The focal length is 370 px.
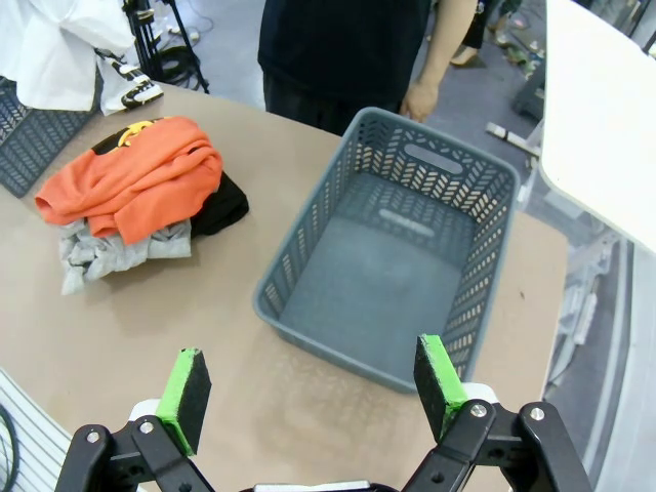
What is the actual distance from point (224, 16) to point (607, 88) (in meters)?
2.370

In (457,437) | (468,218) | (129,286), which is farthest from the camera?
(468,218)

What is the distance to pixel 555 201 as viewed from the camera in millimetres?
1605

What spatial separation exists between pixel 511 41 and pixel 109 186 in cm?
296.1

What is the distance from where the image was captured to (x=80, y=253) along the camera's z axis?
15.22 inches

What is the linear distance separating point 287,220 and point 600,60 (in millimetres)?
1125

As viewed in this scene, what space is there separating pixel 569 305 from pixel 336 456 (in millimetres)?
1381

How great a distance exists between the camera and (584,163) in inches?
24.59

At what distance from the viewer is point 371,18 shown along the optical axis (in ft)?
1.789

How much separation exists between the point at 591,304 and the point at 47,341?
6.109 feet

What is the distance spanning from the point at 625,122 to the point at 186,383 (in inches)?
43.56

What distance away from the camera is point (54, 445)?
1.273ft

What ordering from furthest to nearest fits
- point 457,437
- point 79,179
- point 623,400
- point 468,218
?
point 623,400, point 468,218, point 79,179, point 457,437

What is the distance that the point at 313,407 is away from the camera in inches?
16.66

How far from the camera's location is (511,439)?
0.084 meters

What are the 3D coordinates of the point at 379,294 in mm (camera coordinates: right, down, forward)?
(67, 49, 481)

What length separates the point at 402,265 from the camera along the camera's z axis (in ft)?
1.637

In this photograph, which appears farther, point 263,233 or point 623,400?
point 623,400

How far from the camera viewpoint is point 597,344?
1.347m

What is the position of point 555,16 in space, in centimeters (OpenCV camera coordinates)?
(77.9, -82.6, 91.5)

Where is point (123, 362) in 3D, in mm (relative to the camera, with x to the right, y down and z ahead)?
(-270, 139, 427)

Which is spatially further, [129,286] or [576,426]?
[576,426]
